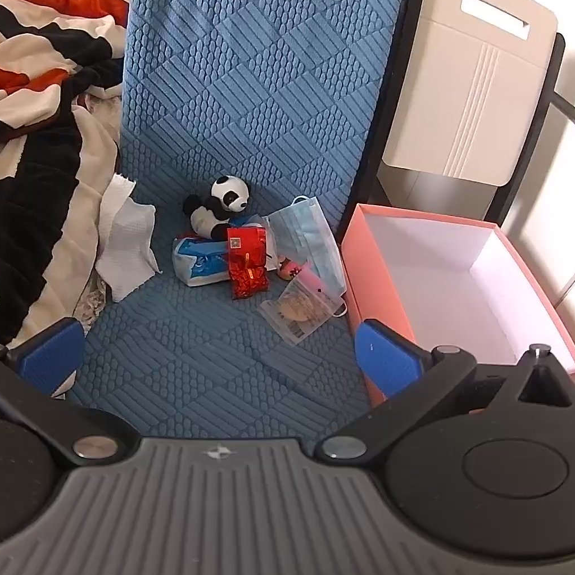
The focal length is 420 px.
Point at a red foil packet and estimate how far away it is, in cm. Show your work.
Location: (244, 240)
Edge pixels: (246, 227), (249, 296)
Size in the image = sqrt((249 - 246)^2 + (296 - 227)^2) = 69 px
True size ≈ 10.0 cm
Distance from the camera = focal length * true size / size in the image = 420 * 10.0 / 69 = 60.9 cm
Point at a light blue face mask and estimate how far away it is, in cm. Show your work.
Location: (304, 238)
Edge pixels: (290, 259), (334, 240)
Size in the image = sqrt((334 - 290)^2 + (259 - 240)^2) = 48 px
True size ≈ 8.0 cm
Distance from the camera = focal length * true size / size in the image = 420 * 8.0 / 48 = 70.0 cm
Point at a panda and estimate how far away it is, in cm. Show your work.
Location: (229, 194)
Edge pixels: (197, 233), (232, 176)
Size in the image = sqrt((232 - 197)^2 + (233 - 176)^2) = 67 px
True size ≈ 10.2 cm
Distance from the camera = focal length * true size / size in the image = 420 * 10.2 / 67 = 63.9 cm
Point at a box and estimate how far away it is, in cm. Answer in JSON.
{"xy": [438, 278], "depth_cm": 69.0}
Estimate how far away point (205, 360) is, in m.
0.513
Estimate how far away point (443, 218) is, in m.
0.669
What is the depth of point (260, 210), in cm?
67.4
